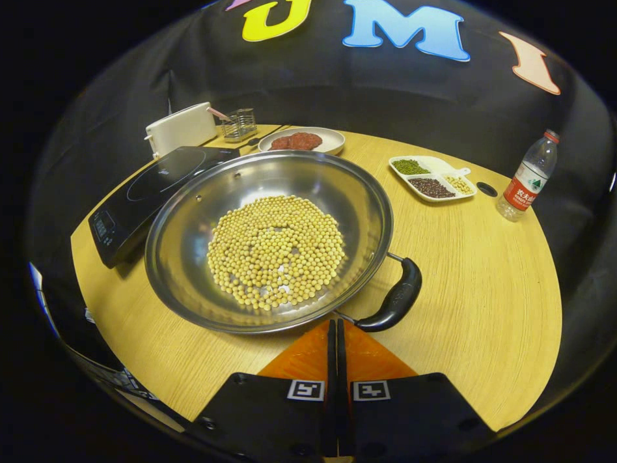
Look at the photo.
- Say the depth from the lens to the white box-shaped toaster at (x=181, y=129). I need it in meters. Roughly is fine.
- 0.47m
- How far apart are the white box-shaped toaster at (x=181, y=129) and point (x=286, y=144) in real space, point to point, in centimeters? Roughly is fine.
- 35cm
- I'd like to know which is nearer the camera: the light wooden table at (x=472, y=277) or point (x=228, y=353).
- point (x=228, y=353)
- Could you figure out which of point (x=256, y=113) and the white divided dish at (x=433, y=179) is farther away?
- point (x=256, y=113)
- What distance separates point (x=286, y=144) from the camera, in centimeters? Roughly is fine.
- 47cm
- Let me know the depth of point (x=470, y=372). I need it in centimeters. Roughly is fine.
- 12cm
